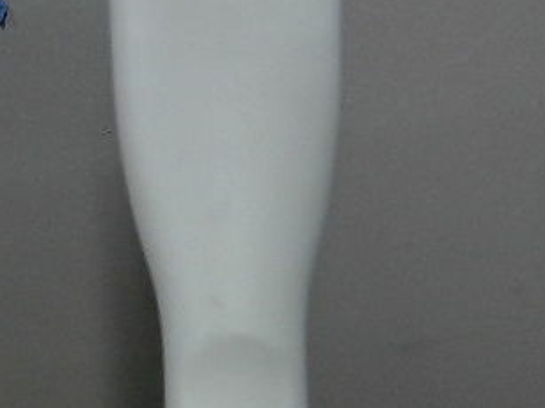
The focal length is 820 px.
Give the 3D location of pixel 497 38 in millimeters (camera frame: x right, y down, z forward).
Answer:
(94, -70, 357)

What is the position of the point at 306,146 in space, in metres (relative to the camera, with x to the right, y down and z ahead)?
(0.006, -0.010, 0.142)

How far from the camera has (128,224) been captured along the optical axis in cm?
34.7

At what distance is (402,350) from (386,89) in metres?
0.110

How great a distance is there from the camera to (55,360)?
1.134ft

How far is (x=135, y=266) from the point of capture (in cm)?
34.7

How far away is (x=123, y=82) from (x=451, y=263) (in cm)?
24.6

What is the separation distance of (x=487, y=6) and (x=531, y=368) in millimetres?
153

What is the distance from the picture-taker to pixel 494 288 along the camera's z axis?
36.2 centimetres

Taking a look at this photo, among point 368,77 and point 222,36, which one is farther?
point 368,77

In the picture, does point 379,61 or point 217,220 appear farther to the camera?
point 379,61

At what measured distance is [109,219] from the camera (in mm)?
345

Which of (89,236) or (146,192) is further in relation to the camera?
(89,236)

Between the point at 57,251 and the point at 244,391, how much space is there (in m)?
0.221

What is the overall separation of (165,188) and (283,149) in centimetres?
2.1

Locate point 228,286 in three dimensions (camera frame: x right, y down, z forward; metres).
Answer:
(-0.008, 0.014, 0.139)

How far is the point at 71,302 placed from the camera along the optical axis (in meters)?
0.345

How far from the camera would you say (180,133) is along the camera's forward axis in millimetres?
137

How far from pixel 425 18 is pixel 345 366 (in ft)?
0.493

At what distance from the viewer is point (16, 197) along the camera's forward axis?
341 mm

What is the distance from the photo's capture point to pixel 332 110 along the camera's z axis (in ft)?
0.482
